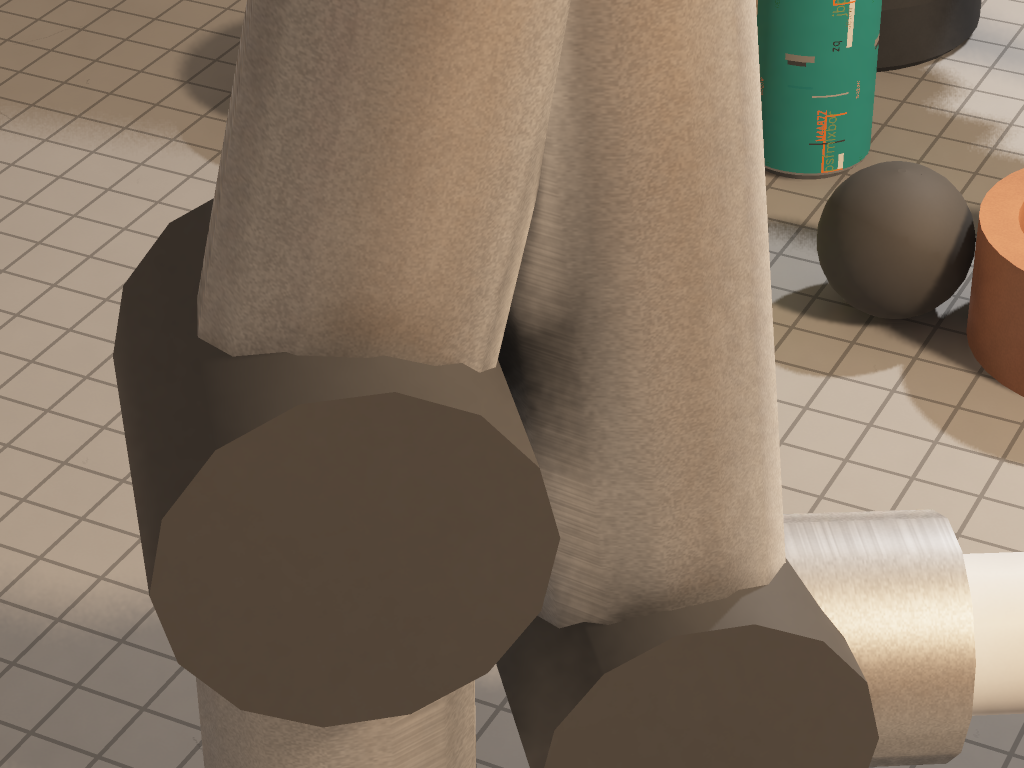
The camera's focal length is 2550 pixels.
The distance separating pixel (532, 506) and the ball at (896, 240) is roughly 41.6 centimetres.
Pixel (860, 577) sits 60.6 centimetres from the camera.
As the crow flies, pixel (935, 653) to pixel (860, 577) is 2.5 centimetres.
